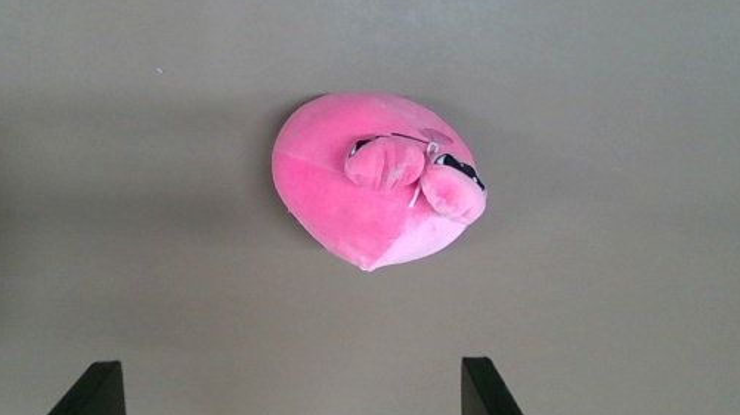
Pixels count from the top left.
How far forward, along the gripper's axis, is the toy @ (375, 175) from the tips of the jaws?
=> About 243 mm.
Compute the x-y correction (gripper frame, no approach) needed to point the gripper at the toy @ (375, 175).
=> Right: 44 mm / up: 22 mm.
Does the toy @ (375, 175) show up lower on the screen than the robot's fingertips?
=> No.
